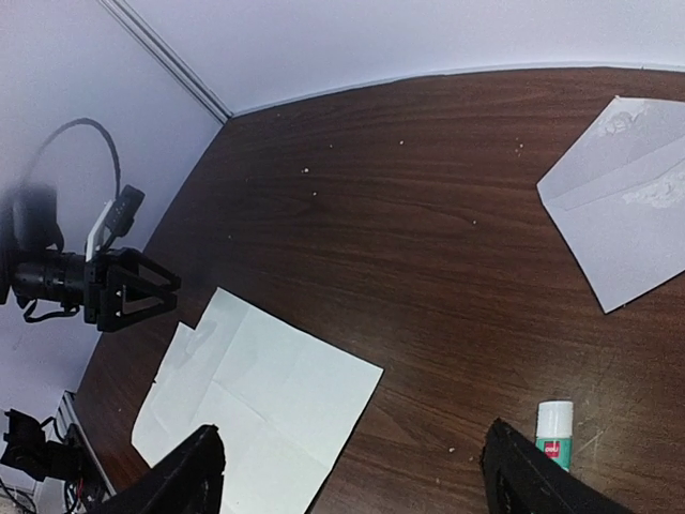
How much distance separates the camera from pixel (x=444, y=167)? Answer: 14.2 in
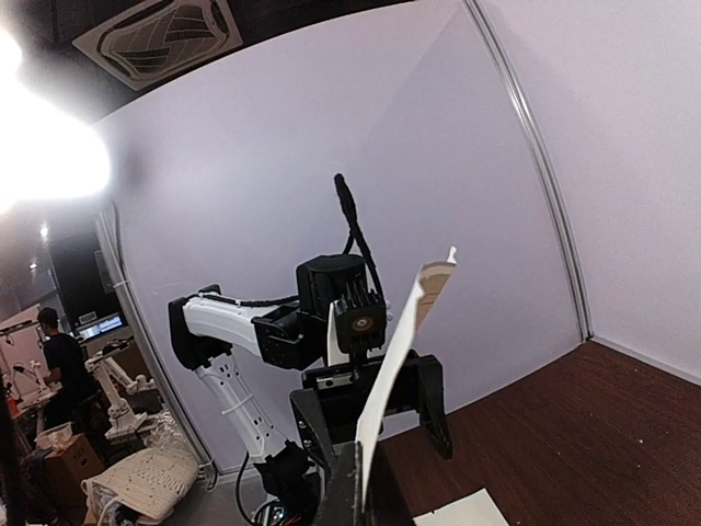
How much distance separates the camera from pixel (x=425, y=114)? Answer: 30.5 in
